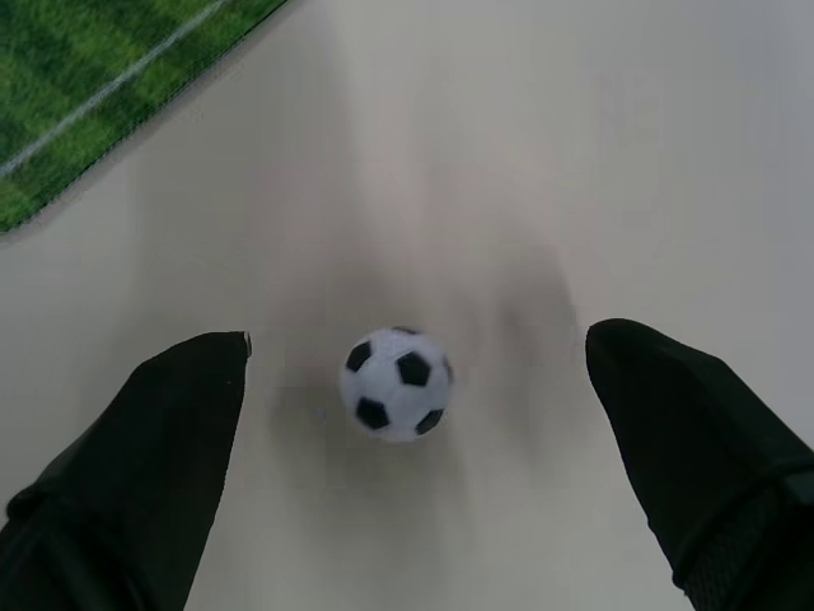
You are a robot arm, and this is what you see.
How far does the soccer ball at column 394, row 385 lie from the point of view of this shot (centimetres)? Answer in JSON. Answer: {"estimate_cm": 9.6}
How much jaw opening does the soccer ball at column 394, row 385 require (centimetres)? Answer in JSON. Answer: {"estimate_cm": 2.3}
